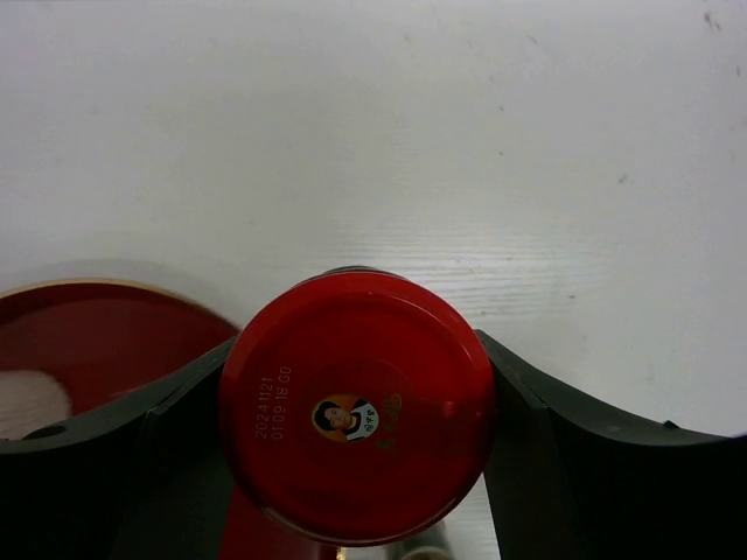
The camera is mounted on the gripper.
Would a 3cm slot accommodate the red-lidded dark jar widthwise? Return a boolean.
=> false
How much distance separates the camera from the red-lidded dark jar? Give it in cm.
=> 10.2cm
